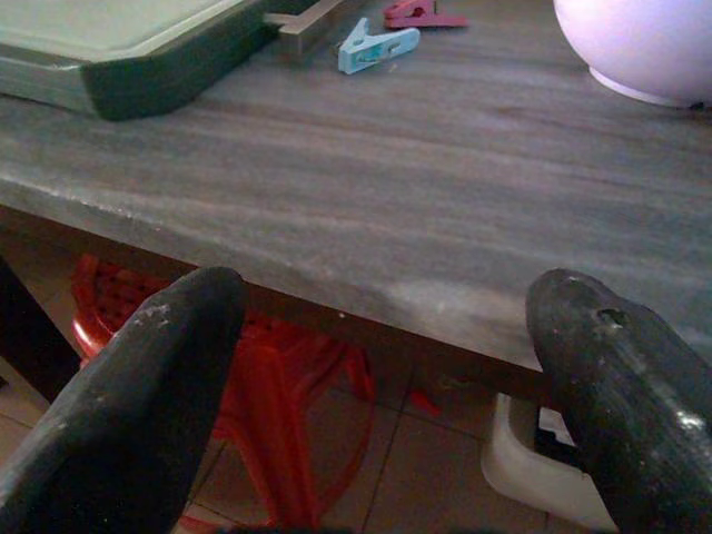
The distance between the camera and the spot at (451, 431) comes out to 82.6 cm.
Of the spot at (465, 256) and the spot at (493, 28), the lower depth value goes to the spot at (465, 256).
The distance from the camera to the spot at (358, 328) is 14.4 cm.
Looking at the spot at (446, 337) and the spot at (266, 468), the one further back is the spot at (266, 468).
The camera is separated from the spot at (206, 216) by 14.6 cm.
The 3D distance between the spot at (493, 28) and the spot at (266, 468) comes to 46.8 cm.
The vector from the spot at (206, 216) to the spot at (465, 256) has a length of 8.3 cm.
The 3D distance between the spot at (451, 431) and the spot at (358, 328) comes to 75.8 cm.
